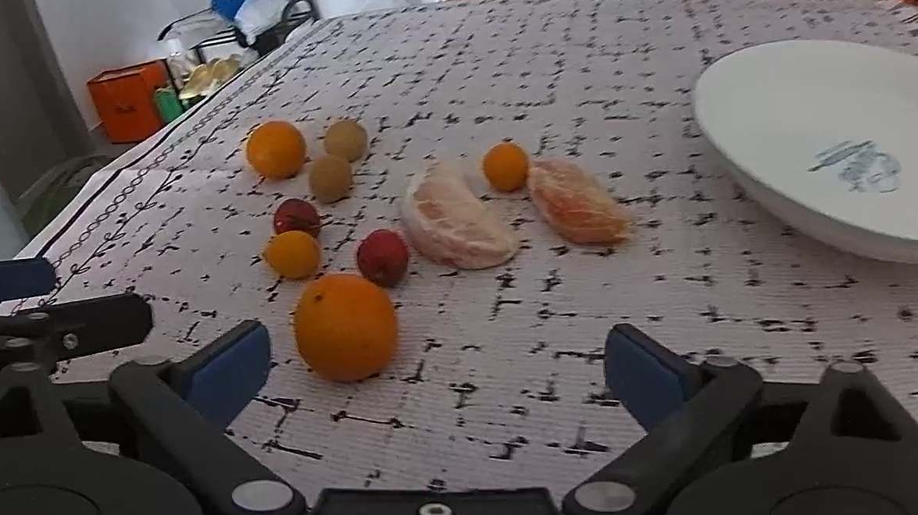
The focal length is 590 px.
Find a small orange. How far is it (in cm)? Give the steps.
Location: (342, 316)
Edge pixels: (345, 274), (345, 381)
Span in the image = 381 - 274 = 107 px
Actual span ≈ 4.1 cm
Distance = focal length × actual span / span in the image = 590 × 4.1 / 107 = 22.6 cm
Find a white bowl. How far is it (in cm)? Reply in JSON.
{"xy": [876, 150], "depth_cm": 25.6}
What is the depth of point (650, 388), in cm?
10.3
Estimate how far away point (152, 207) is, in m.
0.369
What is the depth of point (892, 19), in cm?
39.5
